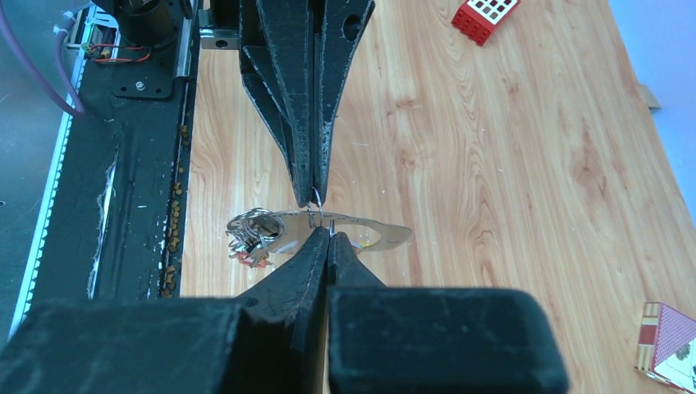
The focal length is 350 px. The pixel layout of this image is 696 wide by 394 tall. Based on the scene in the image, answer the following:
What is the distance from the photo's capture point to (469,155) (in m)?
0.489

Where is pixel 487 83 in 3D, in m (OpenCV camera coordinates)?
(0.218, -0.171, 0.536)

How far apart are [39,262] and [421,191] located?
432 millimetres

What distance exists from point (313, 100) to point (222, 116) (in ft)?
1.125

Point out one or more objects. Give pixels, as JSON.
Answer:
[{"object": "keyring", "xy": [373, 232]}]

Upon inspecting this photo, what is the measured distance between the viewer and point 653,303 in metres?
0.449

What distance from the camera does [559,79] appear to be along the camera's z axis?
564mm

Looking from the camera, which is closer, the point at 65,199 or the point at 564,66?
the point at 65,199

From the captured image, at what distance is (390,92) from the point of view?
1.646ft

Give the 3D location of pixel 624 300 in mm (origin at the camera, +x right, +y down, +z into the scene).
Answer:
(366, 137, 455)

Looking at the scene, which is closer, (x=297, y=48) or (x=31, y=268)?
(x=297, y=48)

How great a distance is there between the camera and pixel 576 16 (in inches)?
24.41

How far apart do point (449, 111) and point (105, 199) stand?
45.2 centimetres

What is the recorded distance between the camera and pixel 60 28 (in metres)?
0.446

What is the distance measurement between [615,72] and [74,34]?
0.819 meters

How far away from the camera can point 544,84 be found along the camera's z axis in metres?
0.554

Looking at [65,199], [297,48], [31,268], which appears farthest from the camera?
[65,199]

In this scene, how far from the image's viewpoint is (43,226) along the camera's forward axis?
0.370m
